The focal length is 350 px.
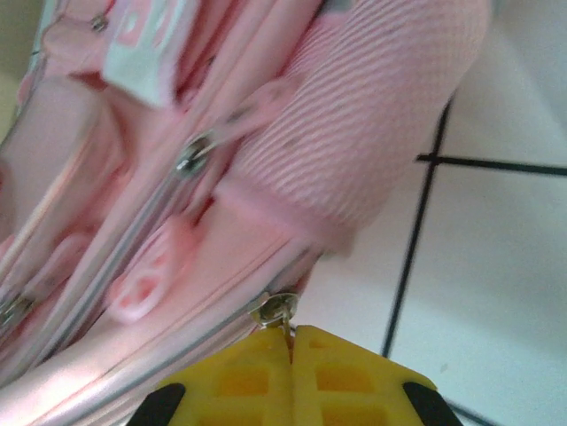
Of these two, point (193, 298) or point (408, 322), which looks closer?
point (193, 298)

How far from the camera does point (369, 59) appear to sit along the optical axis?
0.087 meters

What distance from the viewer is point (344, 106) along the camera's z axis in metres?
0.087

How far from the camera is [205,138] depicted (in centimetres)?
11.4

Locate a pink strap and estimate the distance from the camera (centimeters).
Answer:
(372,133), 8.6 centimeters

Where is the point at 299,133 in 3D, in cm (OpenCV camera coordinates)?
(0.4, -2.1, 8.9)

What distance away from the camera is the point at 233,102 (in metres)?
0.119

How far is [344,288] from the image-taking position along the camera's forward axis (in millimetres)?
175

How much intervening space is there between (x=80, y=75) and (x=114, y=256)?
17.7 centimetres

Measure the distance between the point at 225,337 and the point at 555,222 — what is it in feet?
0.413

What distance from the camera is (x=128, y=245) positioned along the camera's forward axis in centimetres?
12.0

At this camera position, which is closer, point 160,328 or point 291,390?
point 291,390

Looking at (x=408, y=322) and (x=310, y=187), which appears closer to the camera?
(x=310, y=187)

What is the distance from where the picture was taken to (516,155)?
13.9 cm

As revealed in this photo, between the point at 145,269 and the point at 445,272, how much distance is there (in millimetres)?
119

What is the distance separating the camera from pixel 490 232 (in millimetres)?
141

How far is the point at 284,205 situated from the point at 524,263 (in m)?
0.104

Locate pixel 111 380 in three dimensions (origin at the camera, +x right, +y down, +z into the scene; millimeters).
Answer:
(-48, 46, 97)
